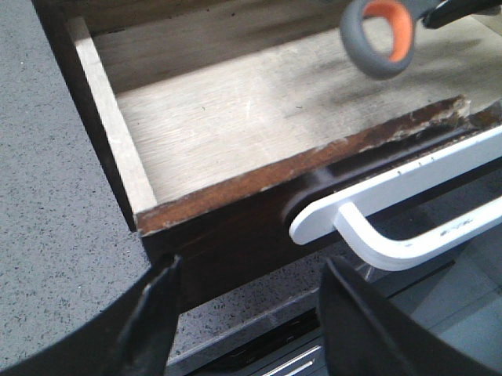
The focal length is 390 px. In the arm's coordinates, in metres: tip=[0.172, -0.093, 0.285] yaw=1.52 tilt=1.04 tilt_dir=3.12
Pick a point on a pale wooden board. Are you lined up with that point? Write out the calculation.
Pale wooden board: pixel (142, 200)
Going straight down, the gripper lands at: (251, 348)
Gap right in the picture ≈ -0.042 m
Gap up in the picture ≈ 0.036 m
Picture right, in the arm's axes = (cos(yaw), sin(yaw)) = (cos(1.52), sin(1.52)) = (0.051, 0.999)
Picture up, in the arm's axes = (-sin(yaw), cos(yaw)) = (-0.999, 0.051)
Move = gap right × picture right + gap up × picture up = -0.042 × (0.051, 0.999) + 0.036 × (-0.999, 0.051) = (-0.038, -0.040) m
New position = tip + move = (0.172, -0.093) + (-0.038, -0.040) = (0.134, -0.133) m
Distance to move = √((-0.038)² + (-0.040)²) = 0.055 m
Lined up (within 0.02 m)? 0.055 ≥ 0.02, so no
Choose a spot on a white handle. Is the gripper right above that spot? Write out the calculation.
White handle: pixel (382, 252)
Going straight down, the gripper lands at: (251, 348)
Gap right in the picture ≈ 0.049 m
Gap up in the picture ≈ 0.022 m
Picture right, in the arm's axes = (cos(yaw), sin(yaw)) = (cos(1.52), sin(1.52)) = (0.051, 0.999)
Picture up, in the arm's axes = (-sin(yaw), cos(yaw)) = (-0.999, 0.051)
Move = gap right × picture right + gap up × picture up = 0.049 × (0.051, 0.999) + 0.022 × (-0.999, 0.051) = (-0.019, 0.050) m
New position = tip + move = (0.172, -0.093) + (-0.019, 0.050) = (0.153, -0.043) m
Distance to move = √((-0.019)² + 0.050²) = 0.053 m
Lined up (within 0.02 m)? 0.053 ≥ 0.02, so no
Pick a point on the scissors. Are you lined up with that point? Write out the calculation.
Scissors: pixel (401, 13)
Going straight down, the gripper lands at: (251, 348)
Gap right in the picture ≈ 0.077 m
Gap up in the picture ≈ 0.144 m
Picture right, in the arm's axes = (cos(yaw), sin(yaw)) = (cos(1.52), sin(1.52)) = (0.051, 0.999)
Picture up, in the arm's axes = (-sin(yaw), cos(yaw)) = (-0.999, 0.051)
Move = gap right × picture right + gap up × picture up = 0.077 × (0.051, 0.999) + 0.144 × (-0.999, 0.051) = (-0.140, 0.084) m
New position = tip + move = (0.172, -0.093) + (-0.140, 0.084) = (0.032, -0.009) m
Distance to move = √((-0.140)² + 0.084²) = 0.163 m
Lined up (within 0.02 m)? 0.163 ≥ 0.02, so no
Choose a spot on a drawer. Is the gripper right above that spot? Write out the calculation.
Drawer: pixel (227, 111)
Going straight down, the gripper lands at: (251, 348)
Gap right in the picture ≈ -0.018 m
Gap up in the picture ≈ 0.150 m
Picture right, in the arm's axes = (cos(yaw), sin(yaw)) = (cos(1.52), sin(1.52)) = (0.051, 0.999)
Picture up, in the arm's axes = (-sin(yaw), cos(yaw)) = (-0.999, 0.051)
Move = gap right × picture right + gap up × picture up = -0.018 × (0.051, 0.999) + 0.150 × (-0.999, 0.051) = (-0.151, -0.010) m
New position = tip + move = (0.172, -0.093) + (-0.151, -0.010) = (0.021, -0.103) m
Distance to move = √((-0.151)² + (-0.010)²) = 0.151 m
Lined up (within 0.02 m)? 0.151 ≥ 0.02, so no
